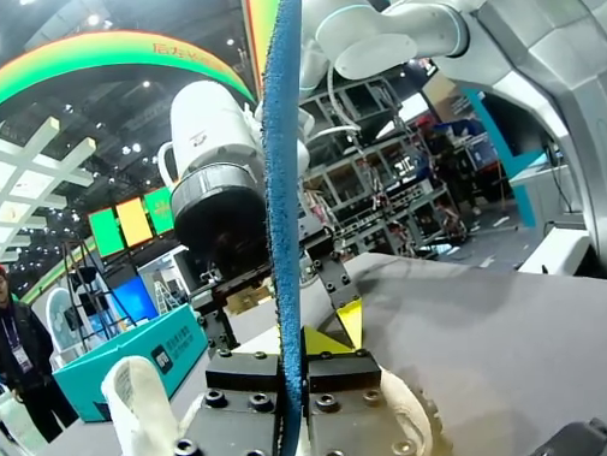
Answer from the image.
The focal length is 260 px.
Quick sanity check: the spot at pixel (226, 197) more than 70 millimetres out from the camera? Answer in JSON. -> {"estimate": true}
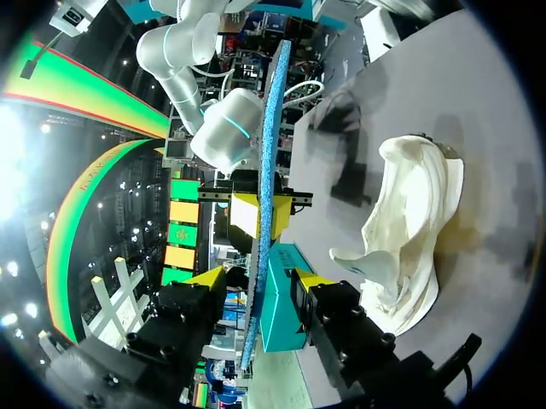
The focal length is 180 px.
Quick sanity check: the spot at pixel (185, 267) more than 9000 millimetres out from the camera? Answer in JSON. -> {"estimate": false}
